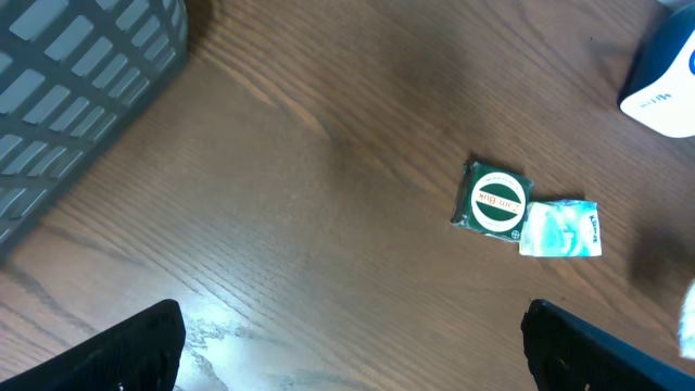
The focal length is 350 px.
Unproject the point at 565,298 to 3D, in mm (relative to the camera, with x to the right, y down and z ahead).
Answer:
(223, 105, 363)

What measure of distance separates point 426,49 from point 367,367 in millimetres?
320

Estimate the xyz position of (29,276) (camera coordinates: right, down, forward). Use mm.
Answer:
(-270, 67, 294)

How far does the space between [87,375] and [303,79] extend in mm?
316

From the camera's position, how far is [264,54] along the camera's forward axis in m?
0.339

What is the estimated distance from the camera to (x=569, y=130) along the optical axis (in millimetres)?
380

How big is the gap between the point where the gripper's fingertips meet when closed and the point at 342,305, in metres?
0.244

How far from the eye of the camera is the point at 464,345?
13.49 inches

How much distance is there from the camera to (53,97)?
19.8cm

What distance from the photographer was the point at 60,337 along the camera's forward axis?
293 millimetres

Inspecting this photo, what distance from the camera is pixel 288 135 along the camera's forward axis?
13.22 inches

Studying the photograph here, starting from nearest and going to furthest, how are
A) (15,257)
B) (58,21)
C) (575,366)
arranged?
1. (575,366)
2. (58,21)
3. (15,257)

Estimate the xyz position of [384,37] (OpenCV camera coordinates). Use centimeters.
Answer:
(3.5, -16.2, 35.8)

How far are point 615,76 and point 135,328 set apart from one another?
1.634 ft

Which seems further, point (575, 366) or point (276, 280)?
point (276, 280)

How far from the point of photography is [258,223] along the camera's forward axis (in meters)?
0.325

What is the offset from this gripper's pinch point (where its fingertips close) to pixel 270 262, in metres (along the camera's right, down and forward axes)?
(-0.072, 0.027, 0.228)

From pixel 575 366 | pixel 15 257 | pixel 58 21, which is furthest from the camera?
pixel 15 257

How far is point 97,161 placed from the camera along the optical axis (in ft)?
1.012

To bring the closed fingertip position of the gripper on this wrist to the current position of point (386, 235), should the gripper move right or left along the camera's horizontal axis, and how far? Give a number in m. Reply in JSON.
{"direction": "right", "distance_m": 0.035}

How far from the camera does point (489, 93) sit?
14.56 inches

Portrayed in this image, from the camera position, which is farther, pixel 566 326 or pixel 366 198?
pixel 366 198

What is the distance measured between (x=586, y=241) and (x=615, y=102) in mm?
174

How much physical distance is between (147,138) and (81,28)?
0.482 feet

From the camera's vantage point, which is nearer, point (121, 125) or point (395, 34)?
point (121, 125)

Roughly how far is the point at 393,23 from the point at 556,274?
0.309m

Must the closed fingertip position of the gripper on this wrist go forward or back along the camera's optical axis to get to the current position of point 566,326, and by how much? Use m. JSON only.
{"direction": "back", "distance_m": 0.018}
